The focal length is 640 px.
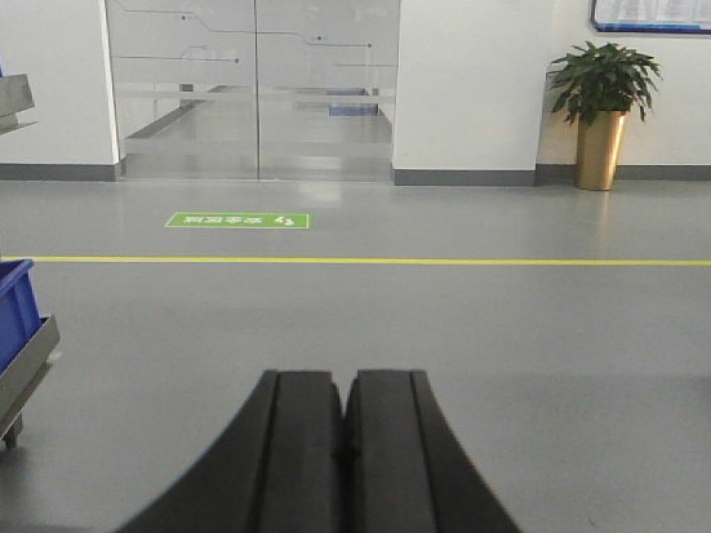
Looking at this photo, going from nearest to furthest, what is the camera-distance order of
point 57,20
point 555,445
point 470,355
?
1. point 555,445
2. point 470,355
3. point 57,20

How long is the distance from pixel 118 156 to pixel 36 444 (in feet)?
9.133

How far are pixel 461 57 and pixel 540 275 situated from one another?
1.785m

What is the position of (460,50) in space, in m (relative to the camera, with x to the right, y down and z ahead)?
(0.646, -1.322, 3.875)

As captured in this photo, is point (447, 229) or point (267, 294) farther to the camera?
point (447, 229)

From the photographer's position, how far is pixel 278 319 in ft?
7.338

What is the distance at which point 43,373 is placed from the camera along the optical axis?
4.355 feet

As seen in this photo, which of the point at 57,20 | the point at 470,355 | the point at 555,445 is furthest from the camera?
the point at 57,20

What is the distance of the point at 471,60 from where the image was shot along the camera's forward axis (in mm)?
3897

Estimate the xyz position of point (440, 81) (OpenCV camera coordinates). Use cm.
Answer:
(53.5, -114.7, 393.0)

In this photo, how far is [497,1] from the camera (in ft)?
12.438

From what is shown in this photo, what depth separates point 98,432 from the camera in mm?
1616

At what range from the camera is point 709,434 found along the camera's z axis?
171.3 centimetres

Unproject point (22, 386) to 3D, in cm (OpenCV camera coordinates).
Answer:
(-63.9, 23.0, 122.7)

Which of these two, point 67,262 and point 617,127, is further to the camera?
point 617,127

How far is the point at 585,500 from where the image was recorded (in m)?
1.473

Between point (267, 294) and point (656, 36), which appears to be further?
point (656, 36)

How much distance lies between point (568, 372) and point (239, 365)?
99.4cm

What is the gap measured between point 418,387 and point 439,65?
4015 mm

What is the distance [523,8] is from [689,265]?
6.155 feet

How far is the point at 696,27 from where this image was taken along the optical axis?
13.515ft

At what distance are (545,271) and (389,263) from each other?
2.163ft

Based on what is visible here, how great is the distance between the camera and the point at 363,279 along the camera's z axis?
8.513 ft
